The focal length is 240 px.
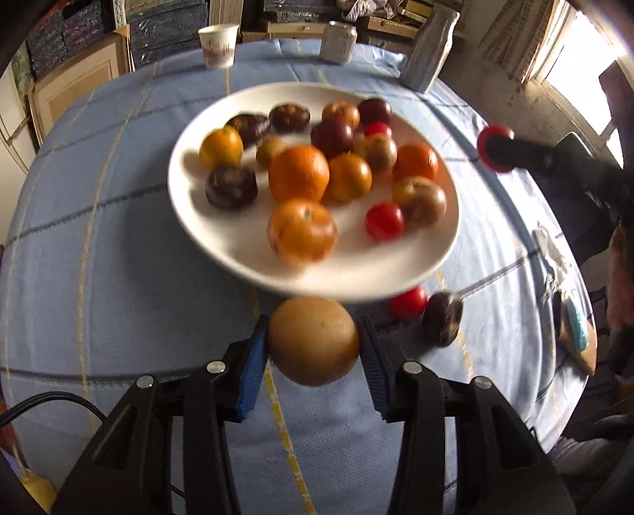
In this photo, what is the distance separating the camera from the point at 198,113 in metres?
0.241

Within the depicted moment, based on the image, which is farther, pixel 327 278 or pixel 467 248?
pixel 467 248

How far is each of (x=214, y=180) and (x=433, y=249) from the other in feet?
0.561

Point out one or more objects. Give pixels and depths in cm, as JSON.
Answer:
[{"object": "white plate", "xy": [396, 273], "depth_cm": 16.3}, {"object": "dark brown fruit", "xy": [442, 323], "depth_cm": 14.5}, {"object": "small red tomato", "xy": [408, 303], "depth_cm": 15.7}, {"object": "round tan fruit", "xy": [313, 348], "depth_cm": 9.7}]

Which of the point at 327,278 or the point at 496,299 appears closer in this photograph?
the point at 327,278

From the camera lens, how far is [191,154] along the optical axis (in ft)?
0.572

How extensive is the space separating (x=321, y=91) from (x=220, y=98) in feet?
0.456

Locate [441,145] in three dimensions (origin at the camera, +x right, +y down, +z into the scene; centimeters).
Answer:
(18.3, -16.7, 28.6)

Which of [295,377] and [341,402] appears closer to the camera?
[295,377]

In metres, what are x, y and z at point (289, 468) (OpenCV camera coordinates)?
(-0.016, 0.136, 0.117)

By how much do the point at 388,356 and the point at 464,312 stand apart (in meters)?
0.145

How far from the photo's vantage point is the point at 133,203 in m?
0.176

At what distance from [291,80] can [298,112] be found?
161 mm

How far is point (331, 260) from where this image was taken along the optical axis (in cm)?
17.1

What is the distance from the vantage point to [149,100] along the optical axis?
0.824 feet

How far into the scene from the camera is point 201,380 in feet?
0.224

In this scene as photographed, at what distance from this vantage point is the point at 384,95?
326mm

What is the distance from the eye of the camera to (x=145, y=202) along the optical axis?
17.9cm
